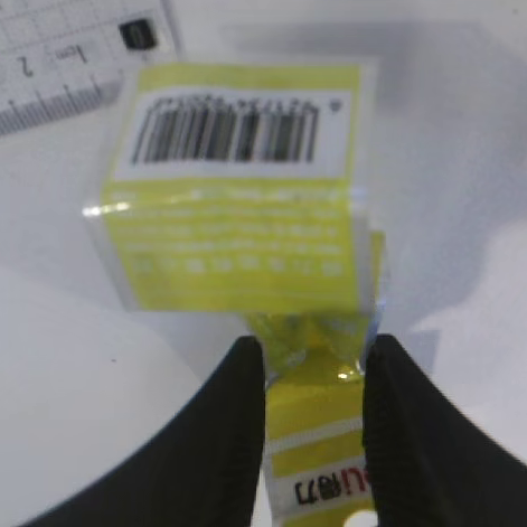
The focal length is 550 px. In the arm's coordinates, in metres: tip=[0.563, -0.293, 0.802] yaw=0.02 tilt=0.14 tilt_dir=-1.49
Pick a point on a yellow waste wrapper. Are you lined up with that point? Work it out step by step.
Yellow waste wrapper: at (237, 204)
Going straight down, the gripper lands at: (311, 353)
Error right in the picture ≈ -0.011 m
Error up in the picture ≈ 0.049 m
Picture right, in the arm's axes = (cos(yaw), sin(yaw)) = (cos(0.02), sin(0.02)) = (1.000, 0.020)
Picture up, in the arm's axes = (-sin(yaw), cos(yaw)) = (-0.020, 1.000)
Move = error right × picture right + error up × picture up = -0.011 × (1.000, 0.020) + 0.049 × (-0.020, 1.000) = (-0.012, 0.049) m
Target = tip + move = (0.563, -0.293) + (-0.012, 0.049) = (0.551, -0.244) m
Length of the move = √((-0.012)² + 0.049²) = 0.050 m
Lined up (within 0.02 m)? 0.050 ≥ 0.02, so no
